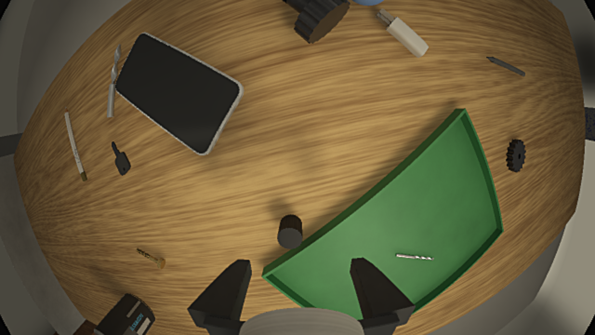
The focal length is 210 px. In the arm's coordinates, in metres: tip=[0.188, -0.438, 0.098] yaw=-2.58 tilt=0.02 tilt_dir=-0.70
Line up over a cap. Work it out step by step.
Cap: pixel (290, 232)
Where the gripper would land: (300, 235)
Error right in the picture: about -0.009 m
Error up in the picture: about 0.003 m
Picture right, in the arm's axes = (cos(yaw), sin(yaw)) = (cos(-2.58), sin(-2.58)) = (-0.846, -0.533)
Picture up, in the arm's axes = (-sin(yaw), cos(yaw)) = (0.533, -0.846)
Move = error right * picture right + error up * picture up = -0.009 * (-0.846, -0.533) + 0.003 * (0.533, -0.846) = (0.009, 0.002) m
New position = tip + move = (0.188, -0.438) + (0.009, 0.002) = (0.197, -0.436) m
Distance to move = sqrt(0.009^2 + 0.002^2) = 0.009 m
Lined up already (within 0.02 m)? 0.009 < 0.02, so yes
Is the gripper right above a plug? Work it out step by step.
Plug: pixel (403, 33)
Where the gripper would land: (300, 235)
Error right in the picture: about 0.095 m
Error up in the picture: about 0.175 m
Picture right, in the arm's axes = (cos(yaw), sin(yaw)) = (cos(-2.58), sin(-2.58)) = (-0.846, -0.533)
Picture up, in the arm's axes = (-sin(yaw), cos(yaw)) = (0.533, -0.846)
Move = error right * picture right + error up * picture up = 0.095 * (-0.846, -0.533) + 0.175 * (0.533, -0.846) = (0.013, -0.199) m
New position = tip + move = (0.188, -0.438) + (0.013, -0.199) = (0.201, -0.637) m
Distance to move = sqrt(0.013^2 + (-0.199)^2) = 0.199 m
Lined up (within 0.02 m)? 0.199 >= 0.02, so no
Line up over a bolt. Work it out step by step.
Bolt: pixel (160, 261)
Where the gripper would land: (300, 235)
Error right in the picture: about -0.173 m
Error up in the picture: about -0.061 m
Picture right, in the arm's axes = (cos(yaw), sin(yaw)) = (cos(-2.58), sin(-2.58)) = (-0.846, -0.533)
Picture up, in the arm's axes = (-sin(yaw), cos(yaw)) = (0.533, -0.846)
Move = error right * picture right + error up * picture up = -0.173 * (-0.846, -0.533) + (-0.061) * (0.533, -0.846) = (0.114, 0.144) m
New position = tip + move = (0.188, -0.438) + (0.114, 0.144) = (0.302, -0.294) m
Distance to move = sqrt(0.114^2 + 0.144^2) = 0.184 m
Lined up already (within 0.02 m)? 0.184 >= 0.02, so no
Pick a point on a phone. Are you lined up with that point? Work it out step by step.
Phone: pixel (178, 92)
Where the gripper would land: (300, 235)
Error right in the picture: about -0.109 m
Error up in the picture: about 0.125 m
Picture right, in the arm's axes = (cos(yaw), sin(yaw)) = (cos(-2.58), sin(-2.58)) = (-0.846, -0.533)
Picture up, in the arm's axes = (-sin(yaw), cos(yaw)) = (0.533, -0.846)
Move = error right * picture right + error up * picture up = -0.109 * (-0.846, -0.533) + 0.125 * (0.533, -0.846) = (0.159, -0.048) m
New position = tip + move = (0.188, -0.438) + (0.159, -0.048) = (0.347, -0.486) m
Distance to move = sqrt(0.159^2 + (-0.048)^2) = 0.166 m
Lined up (within 0.02 m)? 0.166 >= 0.02, so no
